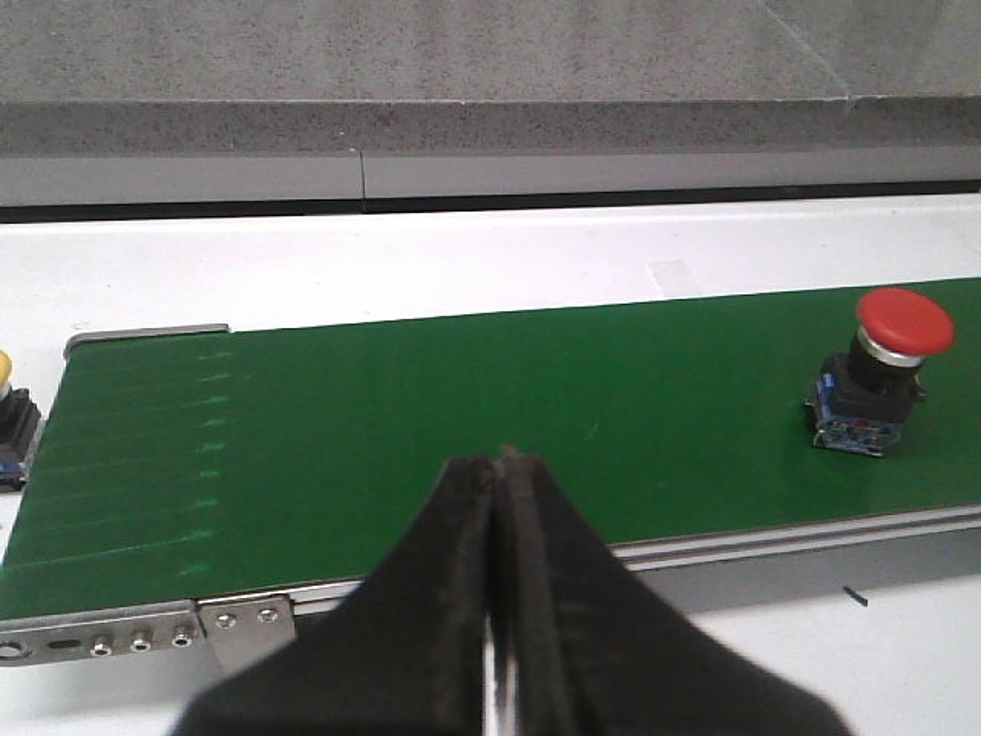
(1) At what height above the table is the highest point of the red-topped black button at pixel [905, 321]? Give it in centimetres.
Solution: 13 cm.
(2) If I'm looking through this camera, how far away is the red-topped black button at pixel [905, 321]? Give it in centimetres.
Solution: 33 cm.
